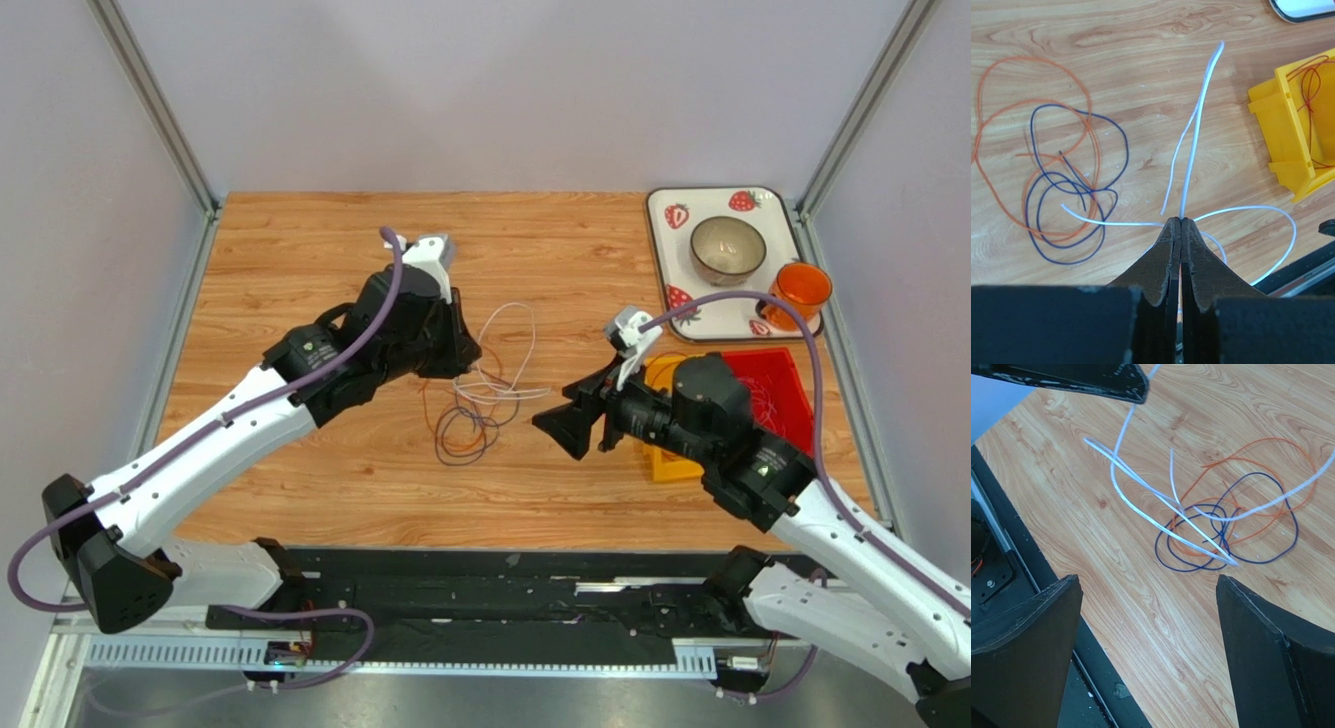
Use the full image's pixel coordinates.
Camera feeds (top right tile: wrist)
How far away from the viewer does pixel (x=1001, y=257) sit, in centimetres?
Looks like 35.2 cm.
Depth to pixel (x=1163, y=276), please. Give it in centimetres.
Approximately 8.0 cm.
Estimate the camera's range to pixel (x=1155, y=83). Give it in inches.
It's roughly 16.1 in from the lens.
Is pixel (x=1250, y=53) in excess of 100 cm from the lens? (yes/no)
No.
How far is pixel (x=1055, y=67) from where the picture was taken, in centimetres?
37.2 cm or so.
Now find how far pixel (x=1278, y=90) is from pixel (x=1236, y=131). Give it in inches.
About 3.1 in apart.
